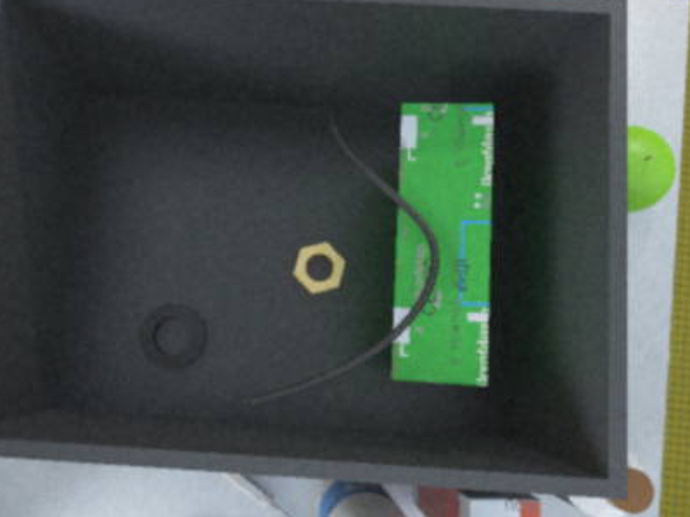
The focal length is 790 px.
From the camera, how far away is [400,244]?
1.746 feet

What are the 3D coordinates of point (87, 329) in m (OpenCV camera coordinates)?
(-0.224, 0.062, 0.663)

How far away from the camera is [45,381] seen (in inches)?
24.48

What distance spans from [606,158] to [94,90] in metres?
0.427

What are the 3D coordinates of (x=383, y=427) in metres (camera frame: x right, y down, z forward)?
(0.030, 0.143, 0.677)

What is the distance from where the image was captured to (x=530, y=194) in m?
0.641

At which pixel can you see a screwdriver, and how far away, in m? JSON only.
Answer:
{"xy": [258, 493], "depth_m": 0.652}

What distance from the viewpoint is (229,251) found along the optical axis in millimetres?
682

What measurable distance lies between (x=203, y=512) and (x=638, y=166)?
454 millimetres

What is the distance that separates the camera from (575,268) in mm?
539

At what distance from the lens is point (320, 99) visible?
684 millimetres

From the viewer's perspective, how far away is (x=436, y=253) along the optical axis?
518 mm

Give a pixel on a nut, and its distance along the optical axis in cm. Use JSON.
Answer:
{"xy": [329, 256], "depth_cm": 66.9}

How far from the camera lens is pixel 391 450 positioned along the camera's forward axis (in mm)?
533
